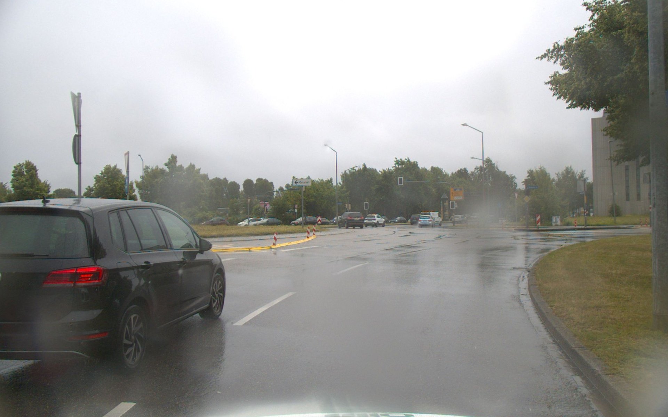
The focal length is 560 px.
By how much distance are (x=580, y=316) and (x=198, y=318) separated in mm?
4992

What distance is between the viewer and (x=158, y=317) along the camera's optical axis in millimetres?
4628

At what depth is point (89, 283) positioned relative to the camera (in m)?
4.47

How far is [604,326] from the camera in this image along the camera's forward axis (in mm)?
6842

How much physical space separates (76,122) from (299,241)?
1347 cm

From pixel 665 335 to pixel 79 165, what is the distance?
34.9 ft

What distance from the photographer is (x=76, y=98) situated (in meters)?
11.5

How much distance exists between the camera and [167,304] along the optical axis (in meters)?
4.61

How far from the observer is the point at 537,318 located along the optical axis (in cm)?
793

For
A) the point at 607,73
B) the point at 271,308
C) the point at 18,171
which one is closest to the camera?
the point at 271,308

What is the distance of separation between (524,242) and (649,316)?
3766 centimetres

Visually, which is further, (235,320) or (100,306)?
(235,320)

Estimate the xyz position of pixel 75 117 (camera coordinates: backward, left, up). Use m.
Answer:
(-11.60, 5.45, 1.72)

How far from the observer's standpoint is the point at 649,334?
21.0 feet

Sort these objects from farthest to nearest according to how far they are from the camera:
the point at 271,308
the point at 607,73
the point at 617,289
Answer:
the point at 607,73
the point at 617,289
the point at 271,308

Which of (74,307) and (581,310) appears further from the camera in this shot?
(581,310)

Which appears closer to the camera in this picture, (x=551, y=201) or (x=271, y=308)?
(x=271, y=308)

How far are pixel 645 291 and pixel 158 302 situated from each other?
8.73m

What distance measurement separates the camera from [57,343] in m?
4.26

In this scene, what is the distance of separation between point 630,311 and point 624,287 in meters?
2.71

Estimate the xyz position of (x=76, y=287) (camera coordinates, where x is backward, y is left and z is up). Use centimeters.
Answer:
(-440, 206, -62)

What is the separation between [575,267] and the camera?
13.3 meters

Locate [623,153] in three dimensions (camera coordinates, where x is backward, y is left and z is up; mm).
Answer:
(-18101, -9141, 1592)
